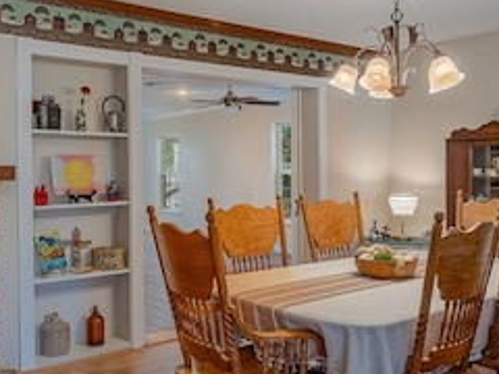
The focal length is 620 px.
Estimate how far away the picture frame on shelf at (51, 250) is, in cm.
400.8
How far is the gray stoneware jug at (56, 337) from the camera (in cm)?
396.2
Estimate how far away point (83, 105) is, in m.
4.168
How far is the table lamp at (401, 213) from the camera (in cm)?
530.9
